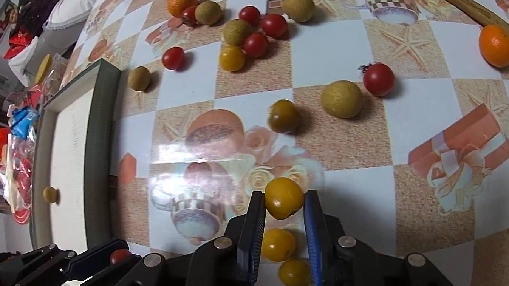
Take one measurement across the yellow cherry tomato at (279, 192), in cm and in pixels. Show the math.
Physical size ≈ 2.1 cm
Edges: (271, 180), (294, 214)
Apparent size = sqrt((294 - 271)^2 + (214 - 180)^2) = 41 px
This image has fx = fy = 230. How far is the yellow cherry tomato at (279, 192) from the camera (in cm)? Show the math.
Depth = focal length * physical size / apparent size = 230 * 2.1 / 41 = 11.8 cm
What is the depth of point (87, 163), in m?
0.166
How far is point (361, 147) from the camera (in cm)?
15.1
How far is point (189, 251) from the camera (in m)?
0.157
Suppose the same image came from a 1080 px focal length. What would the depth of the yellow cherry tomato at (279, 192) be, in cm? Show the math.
Depth = focal length * physical size / apparent size = 1080 * 2.1 / 41 = 55.3 cm
